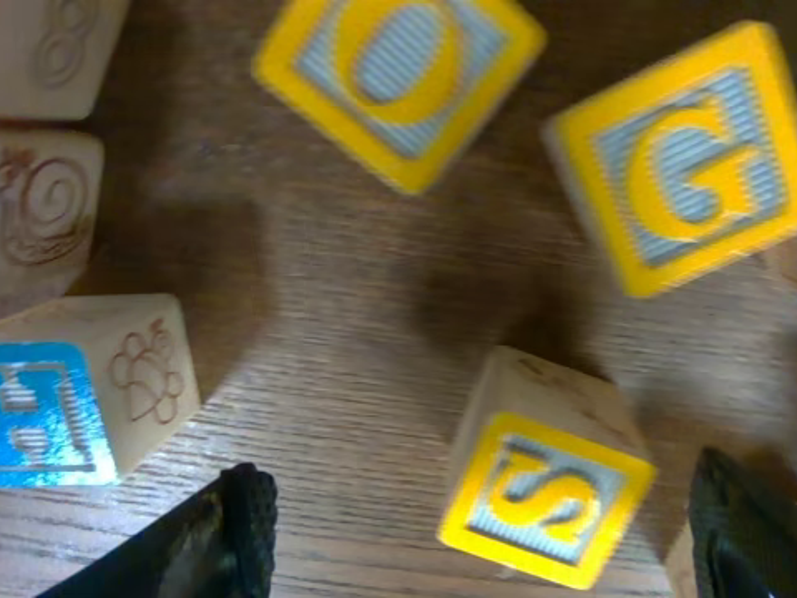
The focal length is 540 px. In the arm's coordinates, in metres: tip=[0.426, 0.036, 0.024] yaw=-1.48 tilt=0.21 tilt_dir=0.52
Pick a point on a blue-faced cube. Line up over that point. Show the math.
Blue-faced cube: at (15, 176)
Where the gripper would land: (459, 486)
Offset right in the image ≈ -0.081 m
Offset up in the image ≈ 0.053 m
Image right, in the arm's axes = (cos(yaw), sin(yaw)) = (cos(-1.48), sin(-1.48)) = (0.091, -0.996)
Image up, in the arm's axes = (-sin(yaw), cos(yaw)) = (0.996, 0.091)
Move = offset right × image right + offset up × image up = -0.081 × (0.091, -0.996) + 0.053 × (0.996, 0.091) = (0.045, 0.085) m
New position = tip + move = (0.426, 0.036) + (0.045, 0.085) = (0.471, 0.121) m
Length of the move = √(0.045² + 0.085²) = 0.096 m
Lined up already (within 0.02 m)? 0.096 ≥ 0.02, so no
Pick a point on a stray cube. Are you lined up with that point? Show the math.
Stray cube: at (67, 382)
Where the gripper would land: (459, 486)
Offset right in the image ≈ -0.072 m
Offset up in the image ≈ 0.017 m
Image right, in the arm's axes = (cos(yaw), sin(yaw)) = (cos(-1.48), sin(-1.48)) = (0.091, -0.996)
Image up, in the arm's axes = (-sin(yaw), cos(yaw)) = (0.996, 0.091)
Move = offset right × image right + offset up × image up = -0.072 × (0.091, -0.996) + 0.017 × (0.996, 0.091) = (0.010, 0.073) m
New position = tip + move = (0.426, 0.036) + (0.010, 0.073) = (0.436, 0.109) m
Length of the move = √(0.010² + 0.073²) = 0.074 m
Lined up (within 0.02 m)? 0.074 ≥ 0.02, so no
